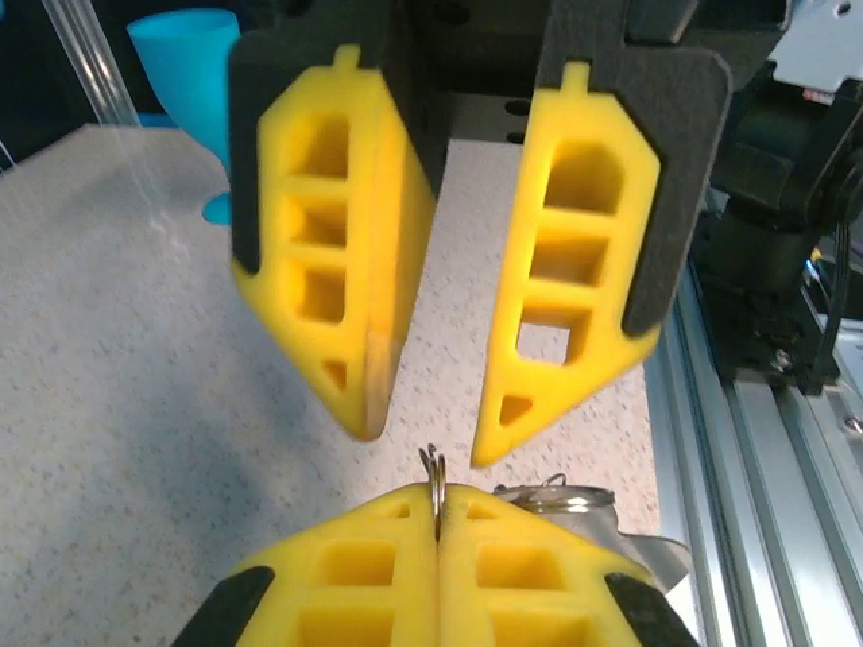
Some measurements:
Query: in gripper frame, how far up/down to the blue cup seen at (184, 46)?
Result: up by 8.1 cm
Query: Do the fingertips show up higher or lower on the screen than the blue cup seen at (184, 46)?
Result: lower
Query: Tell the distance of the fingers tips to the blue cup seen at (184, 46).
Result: approximately 42.6 cm
